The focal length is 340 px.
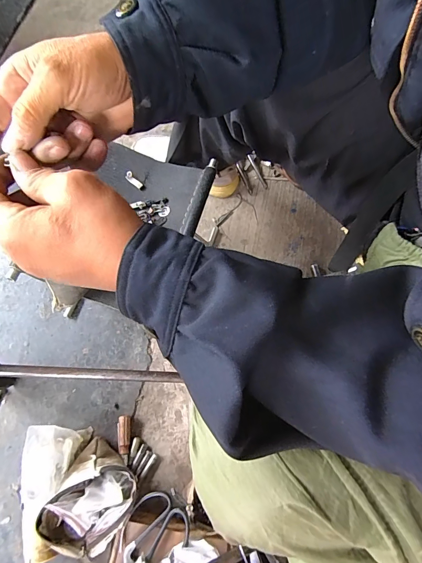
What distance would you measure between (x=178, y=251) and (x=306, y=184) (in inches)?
12.96

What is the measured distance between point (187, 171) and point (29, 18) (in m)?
0.896

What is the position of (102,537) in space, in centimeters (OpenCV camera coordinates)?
(-16.0, 37.6, 49.5)

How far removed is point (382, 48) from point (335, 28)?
63mm

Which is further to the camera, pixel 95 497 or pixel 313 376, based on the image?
pixel 95 497

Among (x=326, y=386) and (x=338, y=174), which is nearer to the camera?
(x=326, y=386)

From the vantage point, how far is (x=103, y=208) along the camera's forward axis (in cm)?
21.9

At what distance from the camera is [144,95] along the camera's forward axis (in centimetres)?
25.9

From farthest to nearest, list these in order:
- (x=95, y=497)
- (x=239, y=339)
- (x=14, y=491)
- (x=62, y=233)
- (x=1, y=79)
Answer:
(x=14, y=491) > (x=95, y=497) > (x=1, y=79) > (x=62, y=233) > (x=239, y=339)

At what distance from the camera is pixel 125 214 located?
0.741 feet

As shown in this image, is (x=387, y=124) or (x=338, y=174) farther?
(x=338, y=174)

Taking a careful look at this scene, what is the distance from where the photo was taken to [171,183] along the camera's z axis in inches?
22.76

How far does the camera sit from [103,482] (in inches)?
20.06

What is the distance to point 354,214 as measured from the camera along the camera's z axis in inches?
17.75

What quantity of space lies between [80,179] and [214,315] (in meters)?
0.123

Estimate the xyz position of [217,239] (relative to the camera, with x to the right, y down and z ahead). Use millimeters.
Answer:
(14, -98, 780)

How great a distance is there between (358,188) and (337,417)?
1.066 feet

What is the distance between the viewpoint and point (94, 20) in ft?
3.502

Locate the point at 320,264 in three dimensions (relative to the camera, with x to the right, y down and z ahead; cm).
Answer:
(23.7, -3.6, 72.6)

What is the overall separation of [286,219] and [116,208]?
0.624 m

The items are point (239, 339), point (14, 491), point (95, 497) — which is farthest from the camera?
point (14, 491)

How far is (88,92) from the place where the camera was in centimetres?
23.9

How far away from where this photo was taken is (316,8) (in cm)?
27.9
